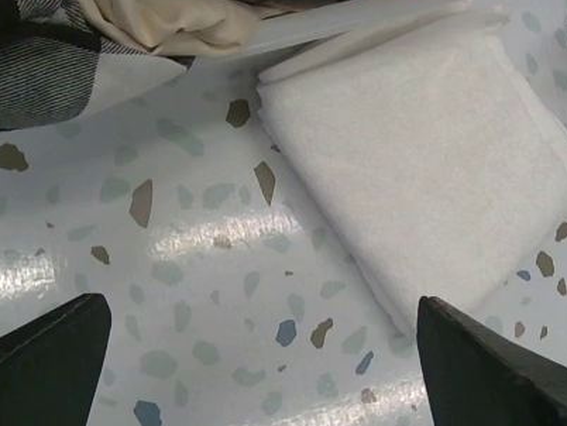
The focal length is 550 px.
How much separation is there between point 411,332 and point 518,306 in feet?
0.329

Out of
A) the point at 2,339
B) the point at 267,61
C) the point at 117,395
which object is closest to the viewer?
the point at 2,339

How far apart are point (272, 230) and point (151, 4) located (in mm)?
170

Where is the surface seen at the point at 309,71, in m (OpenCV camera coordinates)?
(0.015, -0.080, 0.309)

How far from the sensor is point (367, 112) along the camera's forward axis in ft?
1.056

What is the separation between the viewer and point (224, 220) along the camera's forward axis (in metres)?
0.324

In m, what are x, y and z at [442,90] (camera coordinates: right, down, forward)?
(0.099, -0.076, 0.341)

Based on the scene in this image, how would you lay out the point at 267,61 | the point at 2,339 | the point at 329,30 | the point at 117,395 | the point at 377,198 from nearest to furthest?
the point at 2,339 → the point at 329,30 → the point at 117,395 → the point at 377,198 → the point at 267,61

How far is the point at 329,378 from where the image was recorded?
12.91 inches

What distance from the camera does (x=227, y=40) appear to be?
20.9cm

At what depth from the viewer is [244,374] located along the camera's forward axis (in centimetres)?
31.4

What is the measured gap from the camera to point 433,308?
13.2 cm

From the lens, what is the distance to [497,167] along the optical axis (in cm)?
34.7

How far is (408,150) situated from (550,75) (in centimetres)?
16.8

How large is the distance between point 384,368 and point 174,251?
14.8 centimetres

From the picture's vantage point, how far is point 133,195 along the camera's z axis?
0.311 meters

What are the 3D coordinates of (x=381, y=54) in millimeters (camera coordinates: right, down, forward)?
(58, -94, 325)

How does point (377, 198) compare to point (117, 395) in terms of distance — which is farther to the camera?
point (377, 198)

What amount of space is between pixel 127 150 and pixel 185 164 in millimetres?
33

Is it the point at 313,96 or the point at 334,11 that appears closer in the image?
the point at 334,11

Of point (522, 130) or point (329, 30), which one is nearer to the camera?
point (329, 30)

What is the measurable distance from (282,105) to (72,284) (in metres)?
0.149

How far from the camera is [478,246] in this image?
33.8cm
